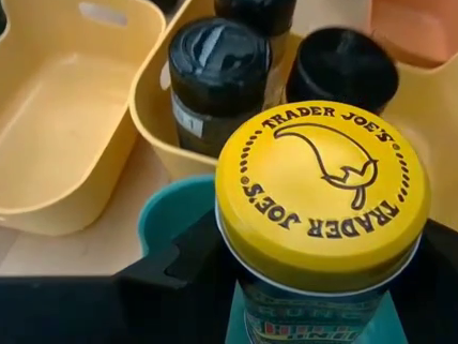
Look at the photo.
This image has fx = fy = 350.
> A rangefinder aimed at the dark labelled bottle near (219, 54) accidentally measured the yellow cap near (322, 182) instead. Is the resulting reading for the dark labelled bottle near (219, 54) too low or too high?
Too low.
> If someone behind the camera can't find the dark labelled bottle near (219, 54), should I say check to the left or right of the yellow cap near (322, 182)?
Left.
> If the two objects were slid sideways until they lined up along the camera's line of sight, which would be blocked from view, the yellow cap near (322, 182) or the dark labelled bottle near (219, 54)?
The dark labelled bottle.
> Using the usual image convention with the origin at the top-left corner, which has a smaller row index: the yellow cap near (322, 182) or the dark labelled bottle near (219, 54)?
The dark labelled bottle.
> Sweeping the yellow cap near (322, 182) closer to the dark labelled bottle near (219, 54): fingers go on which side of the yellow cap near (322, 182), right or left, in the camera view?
Right.
